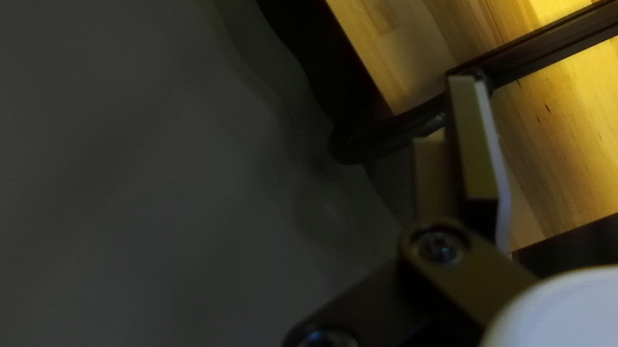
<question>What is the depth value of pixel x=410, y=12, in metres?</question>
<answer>0.478 m</answer>
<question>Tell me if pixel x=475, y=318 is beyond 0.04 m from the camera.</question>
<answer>Yep</answer>
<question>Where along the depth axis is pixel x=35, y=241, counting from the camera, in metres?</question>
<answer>0.354 m</answer>
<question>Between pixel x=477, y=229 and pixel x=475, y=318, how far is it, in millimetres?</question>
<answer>20 mm</answer>
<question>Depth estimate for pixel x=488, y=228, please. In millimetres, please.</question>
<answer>108 mm</answer>
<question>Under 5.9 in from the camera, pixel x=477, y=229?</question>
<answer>Yep</answer>
